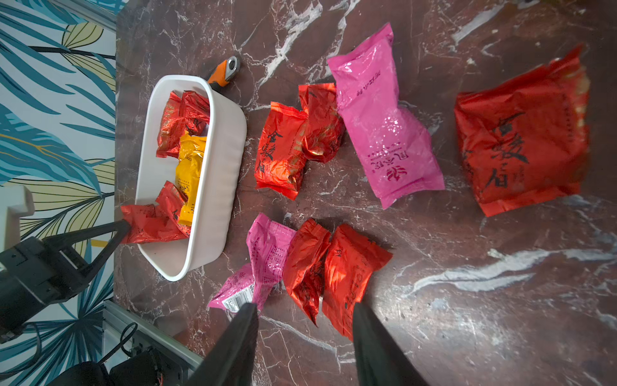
In the camera image, which way should you not move to go from the red sachet at x=523, y=130 toward the pink sachet at x=390, y=138, right or left?
Answer:
Right
After a 180-degree roll of the camera about its lens axis, is the pink sachet at x=390, y=138 pictured to the right or left of the red sachet at x=523, y=130?
Answer:
Right
If you faced the camera, which of your ears, right or left, would be farther from the white storage box at x=174, y=258?
Answer:
Left
